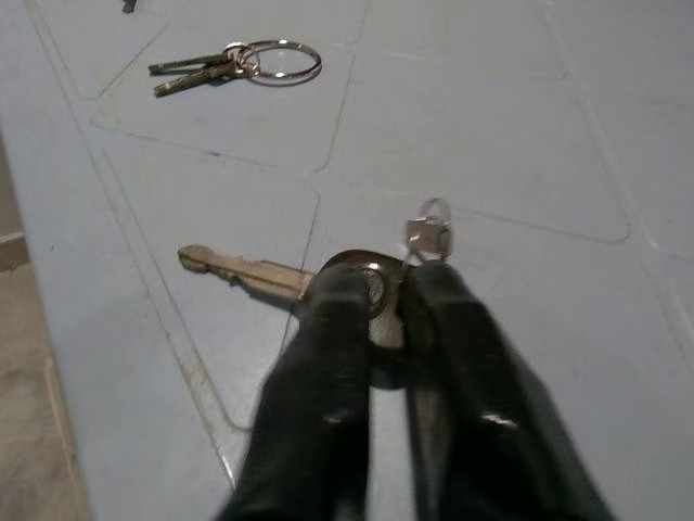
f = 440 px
**What is the direct line distance between pixel (313, 28) and pixel (226, 170) (cm)? A rough figure will do.**
13 cm

**which one closer to camera, pixel (235, 91) or pixel (435, 322)?**
pixel (435, 322)

**Does the photo show a single brass key?**
yes

